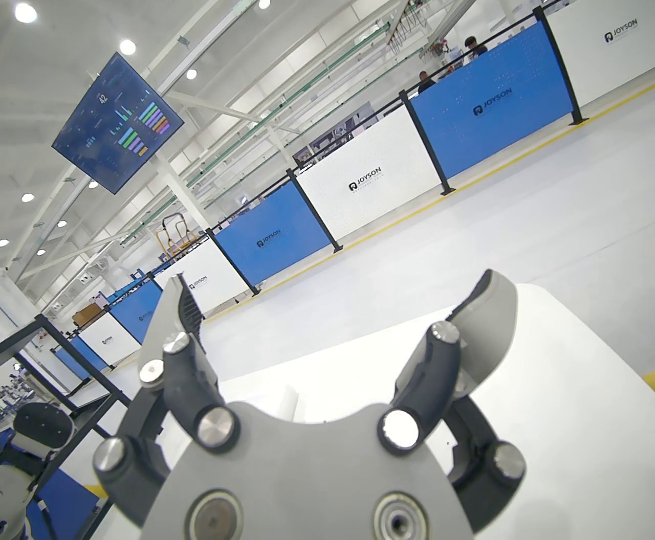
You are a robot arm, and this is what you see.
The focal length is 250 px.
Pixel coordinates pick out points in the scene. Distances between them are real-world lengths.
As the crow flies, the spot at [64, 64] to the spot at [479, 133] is 508 cm.
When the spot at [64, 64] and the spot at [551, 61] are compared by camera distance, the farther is the spot at [64, 64].
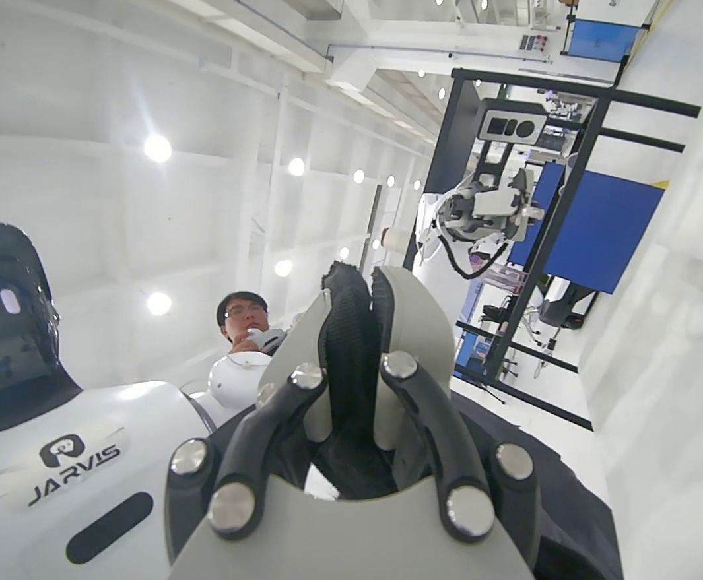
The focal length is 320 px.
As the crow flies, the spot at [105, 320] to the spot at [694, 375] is 457 cm.
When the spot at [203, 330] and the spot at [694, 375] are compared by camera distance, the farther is the spot at [203, 330].
